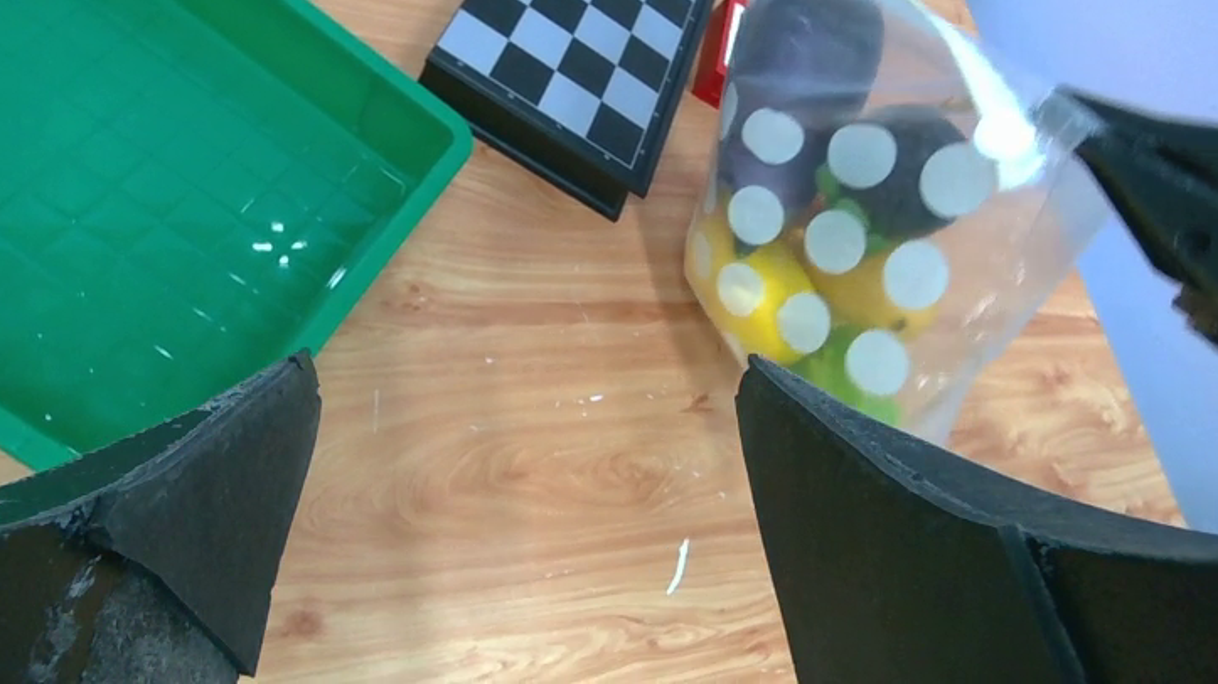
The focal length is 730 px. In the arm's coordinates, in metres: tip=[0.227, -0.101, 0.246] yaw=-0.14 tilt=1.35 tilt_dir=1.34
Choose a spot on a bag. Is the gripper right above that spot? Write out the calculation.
Bag: at (900, 213)
Spot straight below the gripper: (331, 515)
Error right in the image ≈ 0.188 m
Error up in the image ≈ 0.110 m
Image right, in the arm's axes = (cos(yaw), sin(yaw)) = (cos(-0.14), sin(-0.14)) = (0.990, -0.140)
Image up, in the arm's axes = (-sin(yaw), cos(yaw)) = (0.140, 0.990)
Move = error right × image right + error up × image up = 0.188 × (0.990, -0.140) + 0.110 × (0.140, 0.990) = (0.202, 0.083) m
New position = tip + move = (0.227, -0.101) + (0.202, 0.083) = (0.429, -0.018) m
Distance to move = √(0.202² + 0.083²) = 0.218 m
Lined up (within 0.02 m)? 0.218 ≥ 0.02, so no
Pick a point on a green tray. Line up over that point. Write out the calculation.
Green tray: at (130, 169)
Spot straight below the gripper: (331, 515)
Error right in the image ≈ -0.121 m
Error up in the image ≈ 0.160 m
Image right, in the arm's axes = (cos(yaw), sin(yaw)) = (cos(-0.14), sin(-0.14)) = (0.990, -0.140)
Image up, in the arm's axes = (-sin(yaw), cos(yaw)) = (0.140, 0.990)
Move = error right × image right + error up × image up = -0.121 × (0.990, -0.140) + 0.160 × (0.140, 0.990) = (-0.097, 0.175) m
New position = tip + move = (0.227, -0.101) + (-0.097, 0.175) = (0.130, 0.074) m
Distance to move = √((-0.097)² + 0.175²) = 0.200 m
Lined up to begin with (within 0.02 m)? 0.200 ≥ 0.02, so no
